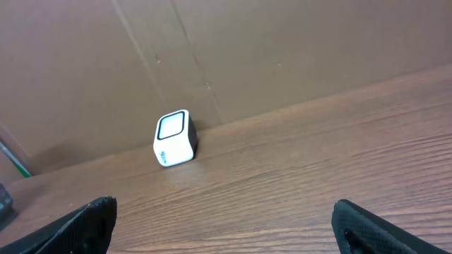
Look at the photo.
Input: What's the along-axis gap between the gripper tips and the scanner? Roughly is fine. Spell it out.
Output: thirty-nine centimetres
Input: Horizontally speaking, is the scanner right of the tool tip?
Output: no
